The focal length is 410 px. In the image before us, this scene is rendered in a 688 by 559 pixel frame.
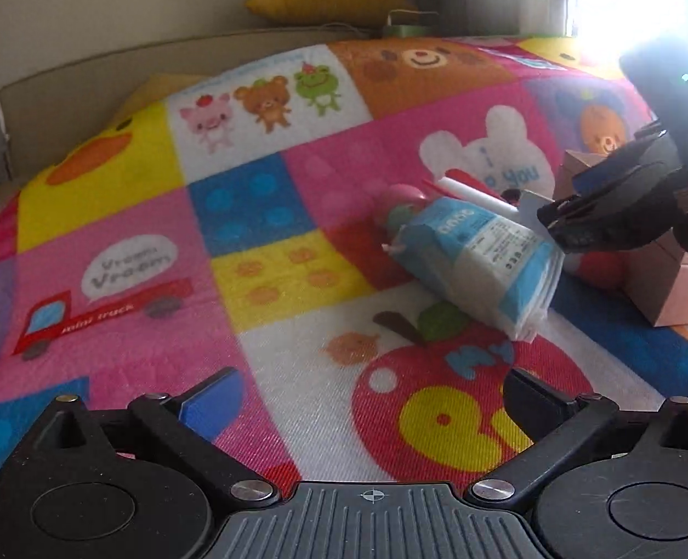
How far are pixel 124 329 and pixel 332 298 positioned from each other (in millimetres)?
143

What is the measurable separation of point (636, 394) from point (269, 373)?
0.209 metres

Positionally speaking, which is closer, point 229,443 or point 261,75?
point 229,443

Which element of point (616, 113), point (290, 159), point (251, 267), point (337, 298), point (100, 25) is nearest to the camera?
point (337, 298)

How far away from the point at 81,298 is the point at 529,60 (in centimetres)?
61.6

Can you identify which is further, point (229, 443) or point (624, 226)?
point (229, 443)

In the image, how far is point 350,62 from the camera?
1.347 feet

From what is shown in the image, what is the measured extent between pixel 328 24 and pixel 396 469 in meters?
1.008

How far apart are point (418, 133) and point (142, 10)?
1.037 m

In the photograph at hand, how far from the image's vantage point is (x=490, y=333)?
0.779 ft

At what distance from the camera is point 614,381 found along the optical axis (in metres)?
0.195

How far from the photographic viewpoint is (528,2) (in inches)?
22.51

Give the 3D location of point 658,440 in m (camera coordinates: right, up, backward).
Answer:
(0.066, -0.035, -0.063)

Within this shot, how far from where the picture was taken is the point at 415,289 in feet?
0.914

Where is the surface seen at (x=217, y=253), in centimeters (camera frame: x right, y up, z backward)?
(-10.3, 2.1, -32.5)

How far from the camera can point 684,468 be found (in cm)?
5.1

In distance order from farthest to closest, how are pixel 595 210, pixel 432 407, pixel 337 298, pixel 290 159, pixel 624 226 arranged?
pixel 290 159 → pixel 337 298 → pixel 432 407 → pixel 595 210 → pixel 624 226

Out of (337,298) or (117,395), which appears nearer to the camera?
(117,395)

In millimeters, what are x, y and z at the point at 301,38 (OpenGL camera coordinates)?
(-115, 595, -891)

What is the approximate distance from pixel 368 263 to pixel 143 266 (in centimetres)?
18.6

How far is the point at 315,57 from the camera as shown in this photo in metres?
0.413

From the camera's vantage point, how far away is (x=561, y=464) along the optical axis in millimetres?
66

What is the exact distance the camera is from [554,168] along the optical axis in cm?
40.6
